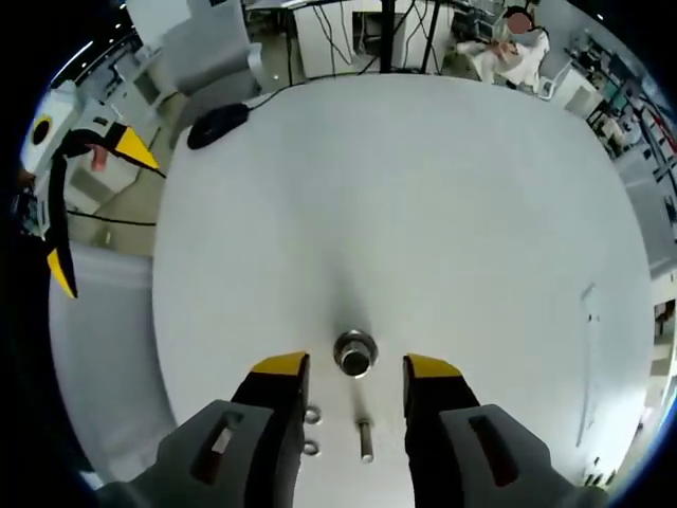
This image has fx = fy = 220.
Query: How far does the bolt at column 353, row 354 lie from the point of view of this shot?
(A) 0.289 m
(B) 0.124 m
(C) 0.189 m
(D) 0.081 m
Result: (B)
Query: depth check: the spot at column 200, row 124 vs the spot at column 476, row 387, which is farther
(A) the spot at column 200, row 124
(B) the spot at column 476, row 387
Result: (A)
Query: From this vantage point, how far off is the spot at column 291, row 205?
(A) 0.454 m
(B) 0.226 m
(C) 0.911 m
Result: (B)
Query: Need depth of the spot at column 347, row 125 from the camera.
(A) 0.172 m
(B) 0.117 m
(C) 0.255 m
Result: (C)
